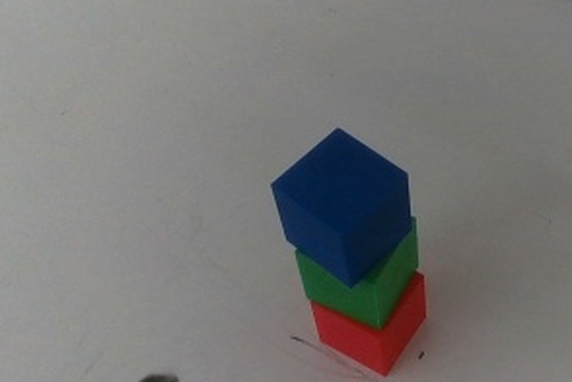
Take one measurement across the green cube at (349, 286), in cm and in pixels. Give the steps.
Physical size ≈ 6.5 cm
Opposite edges: (308, 297), (415, 270)
Apparent size = √((415 − 308)² + (297 − 270)²) = 110 px
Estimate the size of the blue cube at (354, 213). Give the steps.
Physical size ≈ 6.7 cm
Opposite edges: (301, 161), (391, 250)
Apparent size = √((391 − 301)² + (250 − 161)²) = 127 px
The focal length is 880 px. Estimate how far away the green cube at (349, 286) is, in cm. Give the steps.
Distance = focal length × physical size / apparent size = 880 × 6.5 / 110 = 52.0 cm
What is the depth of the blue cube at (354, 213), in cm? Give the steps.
Distance = focal length × physical size / apparent size = 880 × 6.7 / 127 = 46.4 cm
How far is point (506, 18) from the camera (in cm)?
73.1
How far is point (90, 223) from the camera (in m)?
0.62
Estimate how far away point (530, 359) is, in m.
0.54
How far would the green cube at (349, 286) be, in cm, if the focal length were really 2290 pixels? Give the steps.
Distance = focal length × physical size / apparent size = 2290 × 6.5 / 110 = 135.3 cm
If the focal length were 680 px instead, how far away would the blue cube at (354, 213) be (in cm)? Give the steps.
Distance = focal length × physical size / apparent size = 680 × 6.7 / 127 = 35.9 cm
